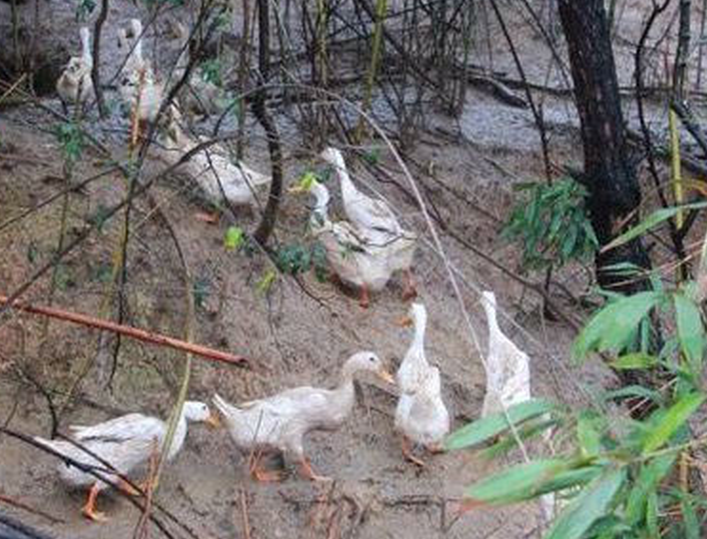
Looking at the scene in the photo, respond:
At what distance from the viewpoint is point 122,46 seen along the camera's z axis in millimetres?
6738

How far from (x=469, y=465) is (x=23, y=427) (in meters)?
1.49

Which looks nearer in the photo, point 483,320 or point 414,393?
point 414,393

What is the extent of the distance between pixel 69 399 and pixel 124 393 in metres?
0.25

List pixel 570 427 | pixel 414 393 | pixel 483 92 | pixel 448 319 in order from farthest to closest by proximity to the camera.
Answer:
1. pixel 483 92
2. pixel 448 319
3. pixel 414 393
4. pixel 570 427

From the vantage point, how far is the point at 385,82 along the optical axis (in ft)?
22.1

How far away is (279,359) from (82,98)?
1475 mm

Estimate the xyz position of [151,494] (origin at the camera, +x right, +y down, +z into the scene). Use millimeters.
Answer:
(-536, 598, 3984)

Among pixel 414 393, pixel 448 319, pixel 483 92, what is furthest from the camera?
pixel 483 92

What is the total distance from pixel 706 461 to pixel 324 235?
2.74 metres

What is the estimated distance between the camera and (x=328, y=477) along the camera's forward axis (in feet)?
16.1

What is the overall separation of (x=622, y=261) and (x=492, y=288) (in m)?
1.46

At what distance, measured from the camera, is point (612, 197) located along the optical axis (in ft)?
15.3

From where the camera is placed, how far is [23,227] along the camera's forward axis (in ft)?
18.2

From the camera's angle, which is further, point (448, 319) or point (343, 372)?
point (448, 319)

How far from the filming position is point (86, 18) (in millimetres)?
6429

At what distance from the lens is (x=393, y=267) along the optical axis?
5.51m

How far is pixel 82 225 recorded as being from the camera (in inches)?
220

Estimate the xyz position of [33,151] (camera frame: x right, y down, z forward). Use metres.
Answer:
(-1.27, -0.47, 5.93)

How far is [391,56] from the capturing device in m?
6.85

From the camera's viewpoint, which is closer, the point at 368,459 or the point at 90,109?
the point at 368,459

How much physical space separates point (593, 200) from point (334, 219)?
117 cm

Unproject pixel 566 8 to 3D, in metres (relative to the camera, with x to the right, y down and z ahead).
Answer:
(0.66, -0.81, 4.53)
